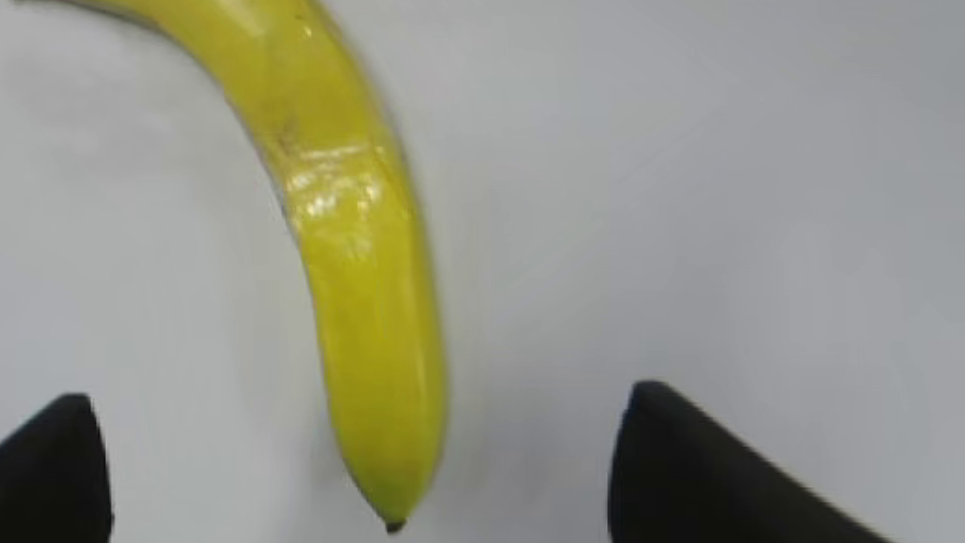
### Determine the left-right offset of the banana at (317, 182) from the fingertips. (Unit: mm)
10 millimeters left.

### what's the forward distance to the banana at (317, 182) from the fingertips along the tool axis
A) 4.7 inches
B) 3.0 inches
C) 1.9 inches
A) 4.7 inches

